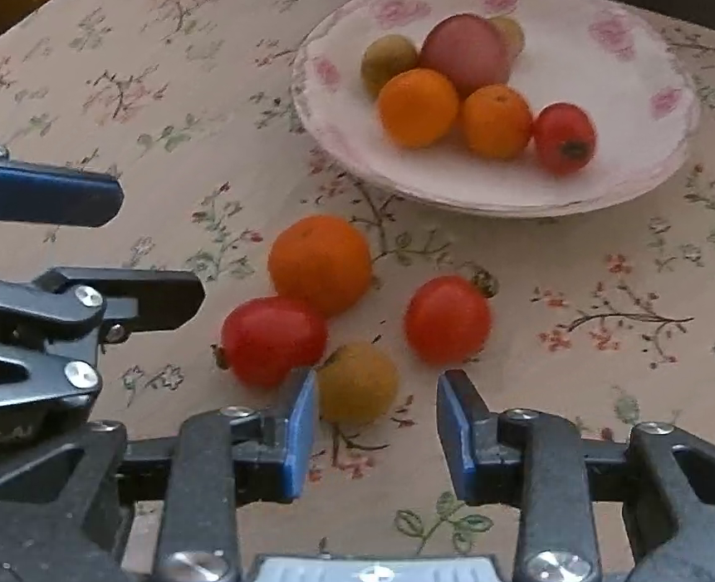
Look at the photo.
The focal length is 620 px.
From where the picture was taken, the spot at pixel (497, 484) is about 9.8 cm away.
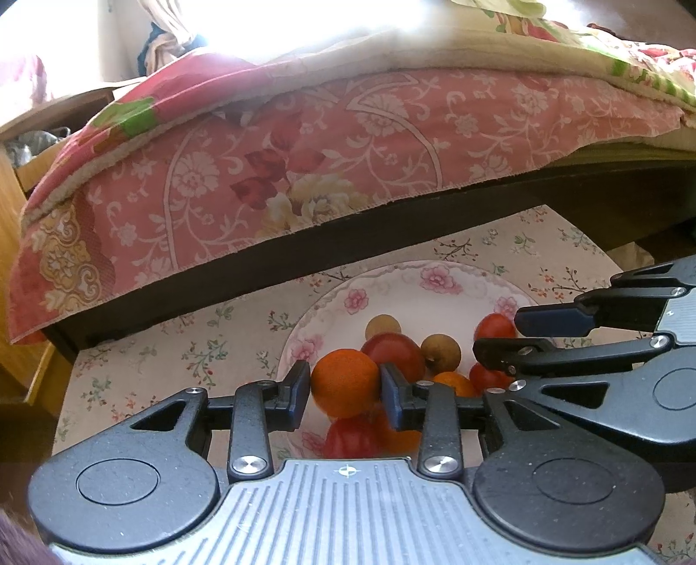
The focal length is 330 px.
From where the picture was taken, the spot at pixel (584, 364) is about 9.2 cm away.
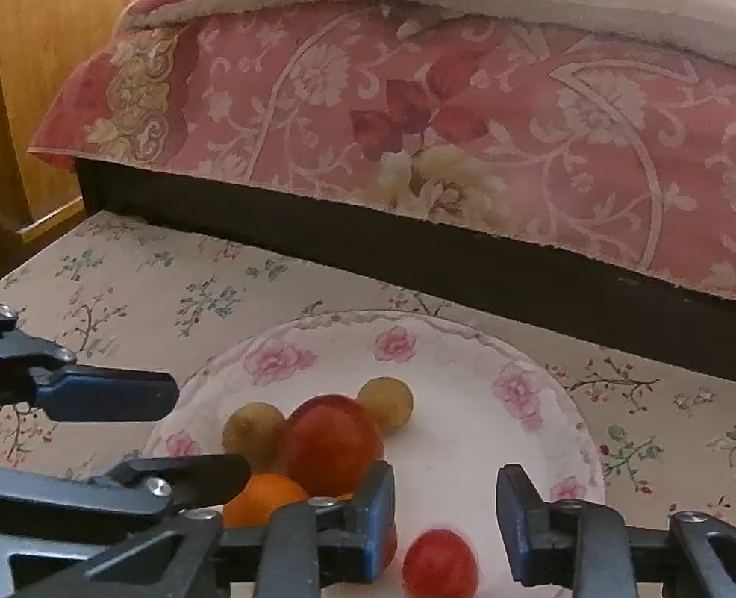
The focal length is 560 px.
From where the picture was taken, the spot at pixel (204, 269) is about 37.3 cm away.
